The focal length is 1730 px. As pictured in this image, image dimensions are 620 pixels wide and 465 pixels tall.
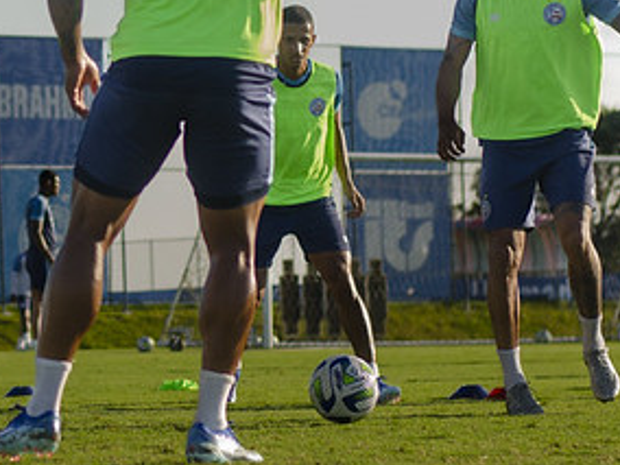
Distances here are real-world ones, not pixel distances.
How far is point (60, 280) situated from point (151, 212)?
25.3 meters

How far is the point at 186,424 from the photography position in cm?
692

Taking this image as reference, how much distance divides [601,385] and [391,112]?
25.3 meters

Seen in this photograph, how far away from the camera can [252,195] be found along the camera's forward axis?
17.4 ft

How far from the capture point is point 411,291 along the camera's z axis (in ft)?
88.3

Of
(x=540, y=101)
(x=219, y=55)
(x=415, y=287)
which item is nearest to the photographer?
(x=219, y=55)

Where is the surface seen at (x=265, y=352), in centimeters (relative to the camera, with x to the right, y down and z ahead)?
(-52, 139, 2015)

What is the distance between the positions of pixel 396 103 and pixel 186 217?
18.2 ft

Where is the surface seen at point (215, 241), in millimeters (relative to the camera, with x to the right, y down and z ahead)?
(-293, 27, 5351)

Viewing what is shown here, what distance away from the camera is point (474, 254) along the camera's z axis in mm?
28358

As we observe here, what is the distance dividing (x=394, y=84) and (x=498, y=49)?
25.3 metres

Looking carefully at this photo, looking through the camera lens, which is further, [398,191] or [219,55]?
[398,191]

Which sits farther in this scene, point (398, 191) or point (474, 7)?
point (398, 191)

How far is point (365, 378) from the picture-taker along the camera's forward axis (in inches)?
278

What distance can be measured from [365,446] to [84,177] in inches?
51.9

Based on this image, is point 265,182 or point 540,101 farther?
point 540,101

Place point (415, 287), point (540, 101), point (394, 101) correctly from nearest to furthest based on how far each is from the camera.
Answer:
point (540, 101) → point (415, 287) → point (394, 101)

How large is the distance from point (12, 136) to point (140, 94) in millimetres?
25147

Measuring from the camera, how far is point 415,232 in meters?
27.8

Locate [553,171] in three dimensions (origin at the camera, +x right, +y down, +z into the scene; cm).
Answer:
(113, -29, 827)

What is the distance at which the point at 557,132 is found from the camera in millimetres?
8213

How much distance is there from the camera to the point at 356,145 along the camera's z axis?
108 feet

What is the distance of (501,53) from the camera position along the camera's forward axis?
8.24 metres
